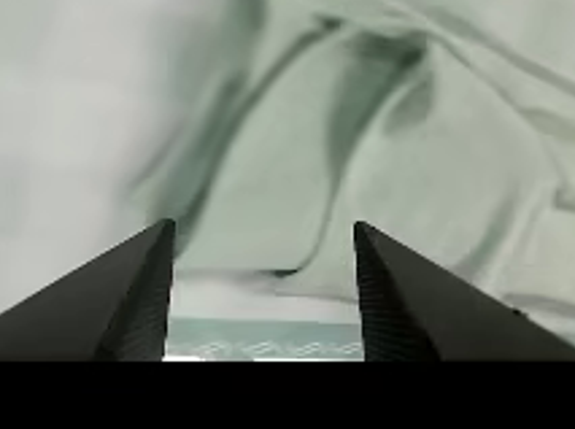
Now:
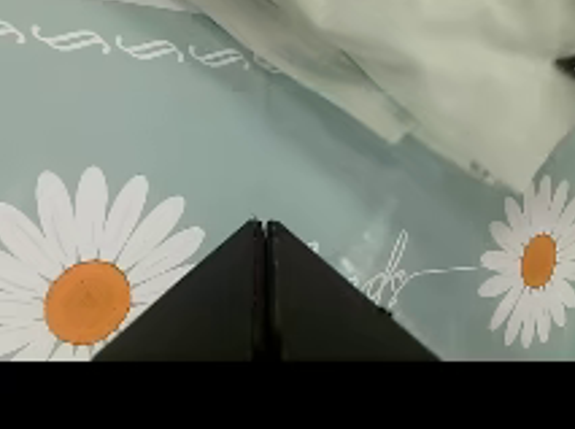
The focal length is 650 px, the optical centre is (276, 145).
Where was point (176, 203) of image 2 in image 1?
out of view
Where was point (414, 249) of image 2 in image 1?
out of view
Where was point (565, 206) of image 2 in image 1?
out of view
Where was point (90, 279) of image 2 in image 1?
out of view
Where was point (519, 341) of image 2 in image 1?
out of view
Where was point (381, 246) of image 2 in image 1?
out of view
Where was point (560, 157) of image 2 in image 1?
out of view
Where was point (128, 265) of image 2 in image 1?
out of view
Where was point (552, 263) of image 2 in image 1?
out of view
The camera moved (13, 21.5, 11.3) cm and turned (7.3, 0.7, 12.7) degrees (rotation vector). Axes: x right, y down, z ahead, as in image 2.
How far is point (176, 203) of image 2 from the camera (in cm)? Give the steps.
Same point in image 1: out of view, so can't triangulate
Depth ≈ 30.2 cm
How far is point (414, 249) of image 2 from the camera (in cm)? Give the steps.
Same point in image 1: out of view, so can't triangulate
Depth ≈ 38.5 cm
